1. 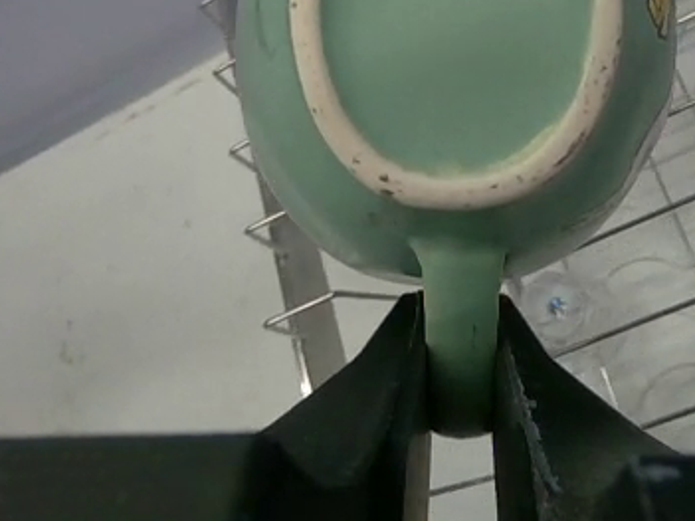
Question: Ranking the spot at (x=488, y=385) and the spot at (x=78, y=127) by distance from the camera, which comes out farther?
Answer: The spot at (x=78, y=127).

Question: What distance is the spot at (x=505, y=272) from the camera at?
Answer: About 0.115 m.

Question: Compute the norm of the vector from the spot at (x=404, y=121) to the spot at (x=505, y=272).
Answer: About 0.030 m.

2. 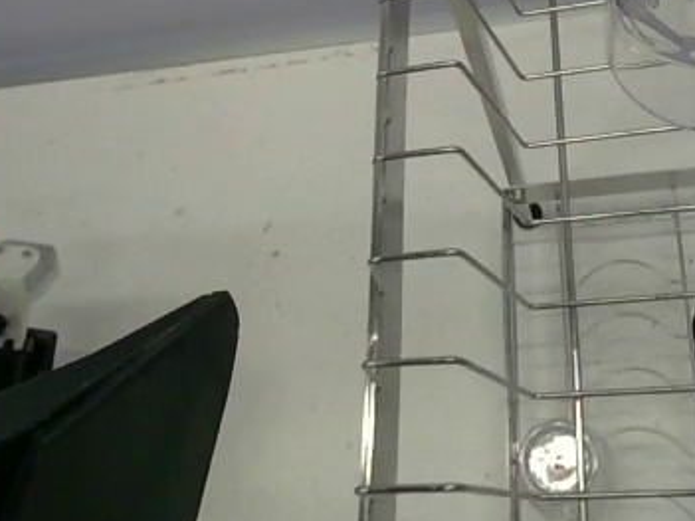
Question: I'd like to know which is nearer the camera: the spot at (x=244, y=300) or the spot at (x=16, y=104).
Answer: The spot at (x=244, y=300).

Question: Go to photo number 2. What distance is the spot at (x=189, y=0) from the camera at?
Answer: About 0.749 m.

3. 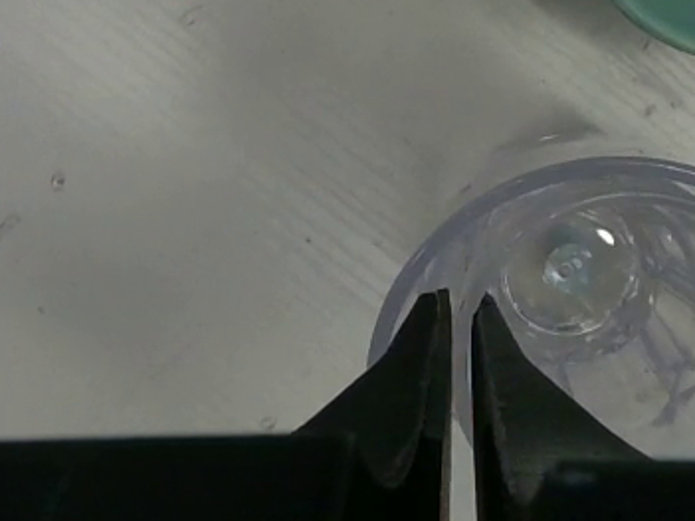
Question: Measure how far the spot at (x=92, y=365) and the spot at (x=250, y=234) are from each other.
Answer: About 0.066 m.

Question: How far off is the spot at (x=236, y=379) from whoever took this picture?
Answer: About 0.242 m.

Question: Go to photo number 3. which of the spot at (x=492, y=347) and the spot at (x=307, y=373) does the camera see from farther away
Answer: The spot at (x=307, y=373).

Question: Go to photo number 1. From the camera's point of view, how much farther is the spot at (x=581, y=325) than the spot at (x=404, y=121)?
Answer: About 0.427 m.

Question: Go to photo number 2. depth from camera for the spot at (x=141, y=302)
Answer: About 0.710 m.

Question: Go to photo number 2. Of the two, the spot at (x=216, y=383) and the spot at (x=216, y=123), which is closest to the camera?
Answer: The spot at (x=216, y=383).

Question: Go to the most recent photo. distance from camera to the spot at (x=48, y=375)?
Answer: About 0.252 m.

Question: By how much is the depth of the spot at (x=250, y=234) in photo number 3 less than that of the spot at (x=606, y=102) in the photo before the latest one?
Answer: 0.397 m.

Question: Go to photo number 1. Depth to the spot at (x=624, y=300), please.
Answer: About 0.514 m.

